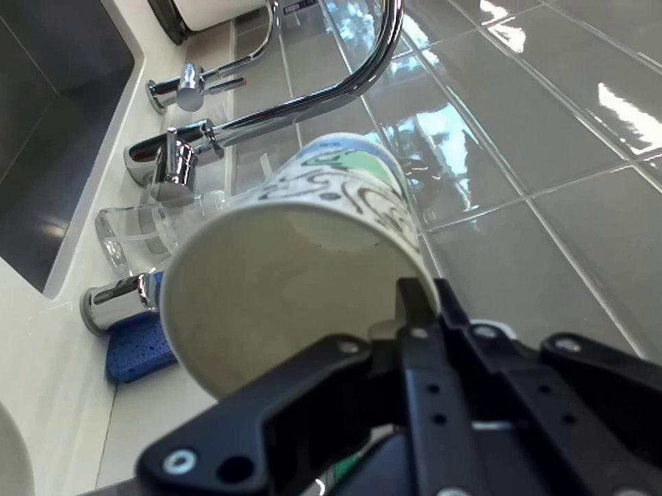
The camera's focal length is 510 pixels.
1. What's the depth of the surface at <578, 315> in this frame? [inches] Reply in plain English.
The surface at <578, 315> has a depth from the camera of 15.1 inches.
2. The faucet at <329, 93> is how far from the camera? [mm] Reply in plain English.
The camera sees the faucet at <329, 93> at a depth of 634 millimeters.
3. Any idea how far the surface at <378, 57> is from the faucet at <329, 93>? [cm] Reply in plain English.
The vector from the surface at <378, 57> to the faucet at <329, 93> has a length of 7.5 centimeters.
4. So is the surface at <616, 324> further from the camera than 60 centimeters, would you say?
No.
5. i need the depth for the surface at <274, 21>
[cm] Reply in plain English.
The surface at <274, 21> is at a depth of 98.7 centimeters.
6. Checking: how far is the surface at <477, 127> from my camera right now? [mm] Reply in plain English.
The z-distance from the camera to the surface at <477, 127> is 593 millimeters.
